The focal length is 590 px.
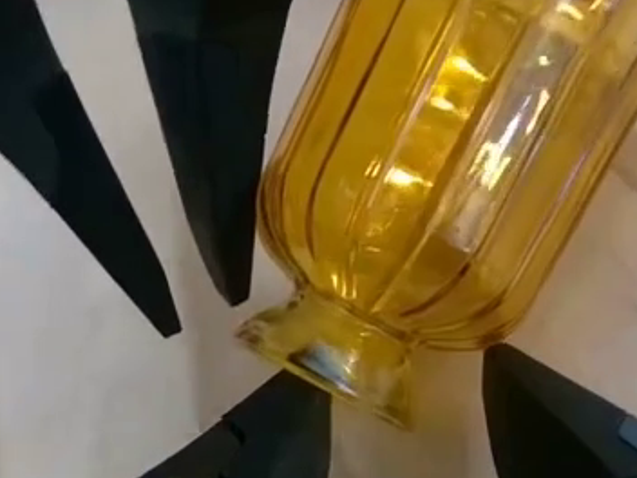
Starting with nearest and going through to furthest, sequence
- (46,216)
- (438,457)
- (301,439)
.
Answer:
(301,439) < (438,457) < (46,216)

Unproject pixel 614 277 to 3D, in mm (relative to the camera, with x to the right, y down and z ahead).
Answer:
(65, 8, 124)

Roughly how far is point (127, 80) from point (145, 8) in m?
0.161

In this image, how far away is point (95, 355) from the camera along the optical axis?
0.170 metres

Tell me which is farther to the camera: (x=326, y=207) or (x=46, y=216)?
(x=46, y=216)

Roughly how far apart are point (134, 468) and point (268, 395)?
3.20 inches

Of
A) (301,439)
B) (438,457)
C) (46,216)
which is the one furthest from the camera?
(46,216)

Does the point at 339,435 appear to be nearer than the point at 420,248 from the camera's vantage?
No

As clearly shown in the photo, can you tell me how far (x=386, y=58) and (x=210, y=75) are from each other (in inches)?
1.15

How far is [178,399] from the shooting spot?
15.1 centimetres

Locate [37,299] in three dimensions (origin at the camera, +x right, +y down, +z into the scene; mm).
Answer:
(-89, 20, 192)

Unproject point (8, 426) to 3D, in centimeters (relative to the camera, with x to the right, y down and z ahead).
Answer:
(-8.7, 5.3, 16.8)

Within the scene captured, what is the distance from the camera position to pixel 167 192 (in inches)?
7.71

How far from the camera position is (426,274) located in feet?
0.323

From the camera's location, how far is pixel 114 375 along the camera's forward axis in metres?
0.163

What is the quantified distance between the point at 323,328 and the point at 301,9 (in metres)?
0.155

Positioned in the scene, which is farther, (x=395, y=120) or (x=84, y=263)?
(x=84, y=263)

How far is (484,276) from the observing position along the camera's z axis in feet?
0.326

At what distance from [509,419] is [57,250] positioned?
0.538 feet

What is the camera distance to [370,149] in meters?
0.102

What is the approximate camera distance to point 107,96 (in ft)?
0.789

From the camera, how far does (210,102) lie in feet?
0.320

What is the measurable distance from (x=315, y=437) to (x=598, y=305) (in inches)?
2.91
